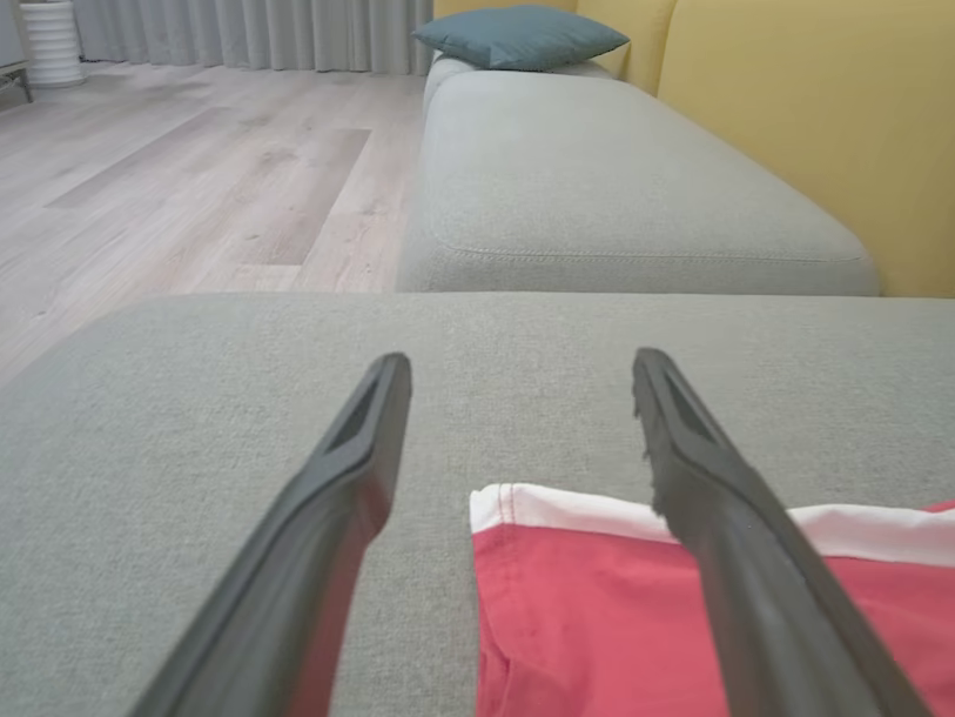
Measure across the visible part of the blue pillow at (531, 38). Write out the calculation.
Actual span ≈ 65.1 cm
Opposite edges: (414, 38), (629, 38)
Span in the image = 629 - 414 = 215 px
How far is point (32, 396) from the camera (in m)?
0.33
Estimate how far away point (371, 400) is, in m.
0.09
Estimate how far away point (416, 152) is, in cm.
208.1
